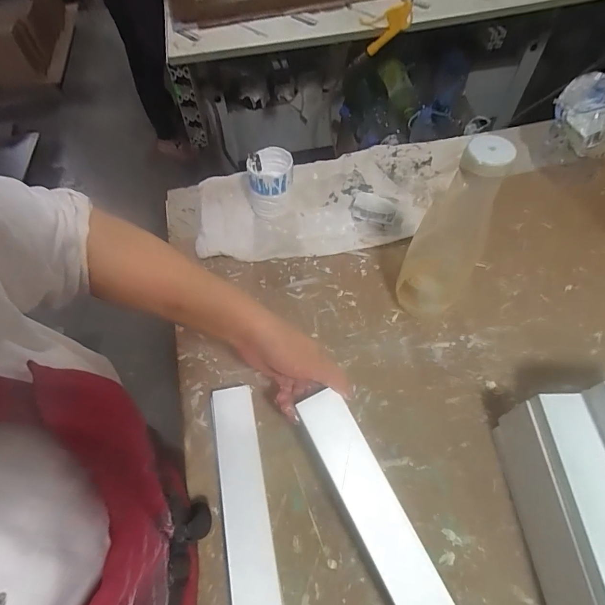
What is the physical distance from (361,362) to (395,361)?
0.134 ft

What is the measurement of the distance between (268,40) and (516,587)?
4.075 feet

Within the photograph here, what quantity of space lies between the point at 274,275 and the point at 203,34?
0.897 meters

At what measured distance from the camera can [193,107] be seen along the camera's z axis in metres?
1.171

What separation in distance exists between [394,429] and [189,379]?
248mm

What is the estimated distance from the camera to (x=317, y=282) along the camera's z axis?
54.6 cm

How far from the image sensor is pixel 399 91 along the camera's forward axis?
52.97 inches

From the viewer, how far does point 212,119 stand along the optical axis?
1403mm

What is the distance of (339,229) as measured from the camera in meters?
0.599

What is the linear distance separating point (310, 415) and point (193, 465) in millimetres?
167

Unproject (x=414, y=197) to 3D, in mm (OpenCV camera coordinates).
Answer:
(176, -164, 623)

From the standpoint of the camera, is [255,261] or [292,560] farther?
[255,261]

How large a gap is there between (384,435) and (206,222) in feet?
1.328

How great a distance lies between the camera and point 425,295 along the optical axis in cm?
47.2

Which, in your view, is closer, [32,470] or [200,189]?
[32,470]

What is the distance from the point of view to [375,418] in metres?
0.440

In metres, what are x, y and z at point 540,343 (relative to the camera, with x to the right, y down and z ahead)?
(0.293, 0.051, 0.485)

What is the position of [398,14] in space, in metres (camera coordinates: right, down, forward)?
(0.249, -0.752, 1.054)

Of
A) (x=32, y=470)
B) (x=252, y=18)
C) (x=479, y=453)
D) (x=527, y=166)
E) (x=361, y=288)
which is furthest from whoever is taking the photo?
(x=252, y=18)

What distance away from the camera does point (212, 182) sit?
0.671 meters

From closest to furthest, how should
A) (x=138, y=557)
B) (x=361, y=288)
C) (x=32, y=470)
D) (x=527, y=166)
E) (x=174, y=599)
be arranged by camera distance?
(x=32, y=470)
(x=138, y=557)
(x=174, y=599)
(x=361, y=288)
(x=527, y=166)

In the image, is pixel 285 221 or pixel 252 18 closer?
pixel 285 221

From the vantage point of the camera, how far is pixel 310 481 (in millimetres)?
392
